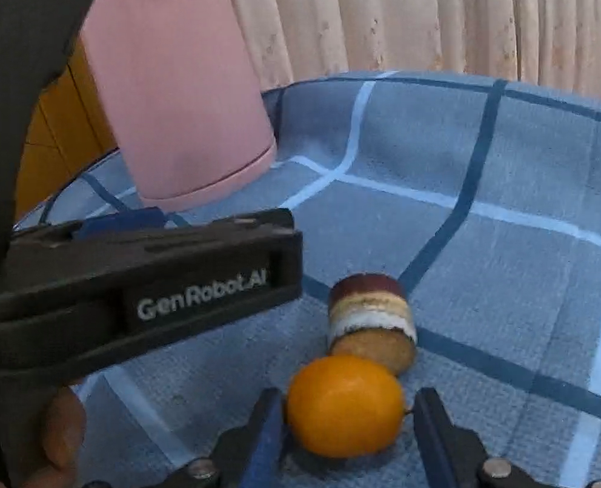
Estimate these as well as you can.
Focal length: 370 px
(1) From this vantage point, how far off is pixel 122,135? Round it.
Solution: 28 cm
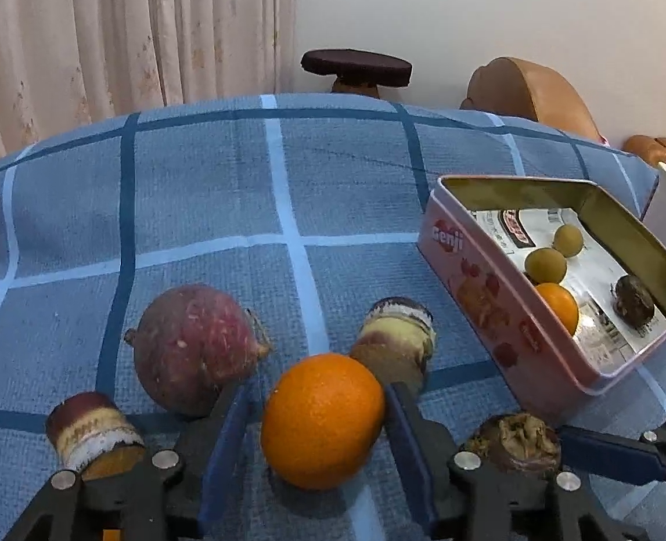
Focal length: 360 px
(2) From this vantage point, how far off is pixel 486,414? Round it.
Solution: 14 cm
